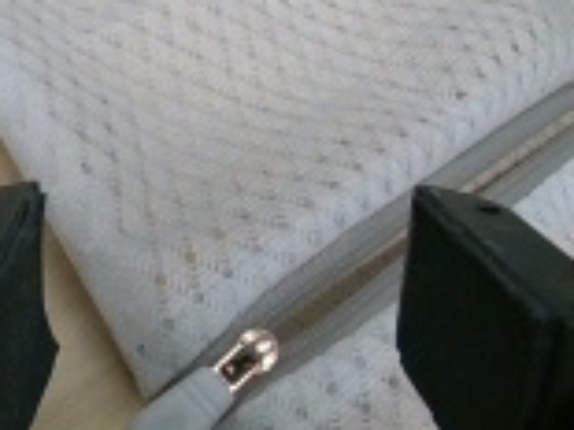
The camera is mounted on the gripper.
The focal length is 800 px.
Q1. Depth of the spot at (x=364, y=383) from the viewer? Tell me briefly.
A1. 14.7 cm, roughly.

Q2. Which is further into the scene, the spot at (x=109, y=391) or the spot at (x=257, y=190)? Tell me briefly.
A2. Farther: the spot at (x=257, y=190)

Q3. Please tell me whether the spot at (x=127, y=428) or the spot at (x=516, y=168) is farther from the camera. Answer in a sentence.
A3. My answer is the spot at (x=516, y=168).

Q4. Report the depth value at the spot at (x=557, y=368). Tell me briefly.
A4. 8.0 cm or so.

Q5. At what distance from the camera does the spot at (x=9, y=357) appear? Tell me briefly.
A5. Somewhere near 8.4 cm.

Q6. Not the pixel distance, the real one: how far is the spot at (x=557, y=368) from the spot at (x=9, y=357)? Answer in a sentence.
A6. My estimate is 5.6 cm.

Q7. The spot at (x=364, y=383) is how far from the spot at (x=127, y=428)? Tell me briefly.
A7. approx 4.4 cm

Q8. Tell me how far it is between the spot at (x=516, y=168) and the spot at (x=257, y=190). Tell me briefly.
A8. Somewhere around 6.3 cm.

